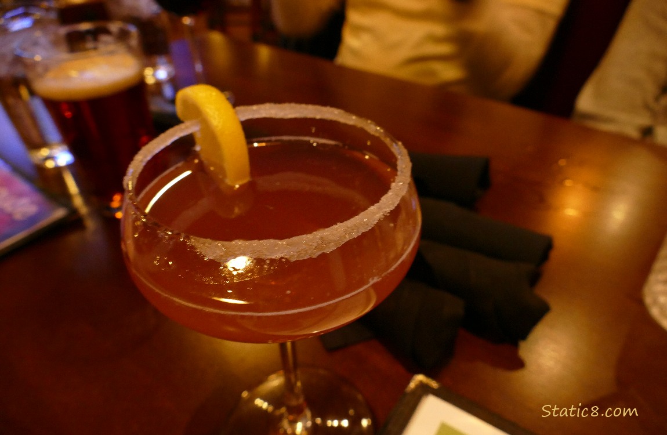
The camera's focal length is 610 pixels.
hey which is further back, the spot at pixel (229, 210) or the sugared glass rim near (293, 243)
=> spot at pixel (229, 210)
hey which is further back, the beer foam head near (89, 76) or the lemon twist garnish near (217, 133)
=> beer foam head
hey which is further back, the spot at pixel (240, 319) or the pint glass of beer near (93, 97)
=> pint glass of beer near (93, 97)
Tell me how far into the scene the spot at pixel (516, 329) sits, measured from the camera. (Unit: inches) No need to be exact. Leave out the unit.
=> 12
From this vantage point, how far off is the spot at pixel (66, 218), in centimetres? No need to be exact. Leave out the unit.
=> 39
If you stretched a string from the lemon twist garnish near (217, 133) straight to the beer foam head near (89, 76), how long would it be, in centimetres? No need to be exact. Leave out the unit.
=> 17
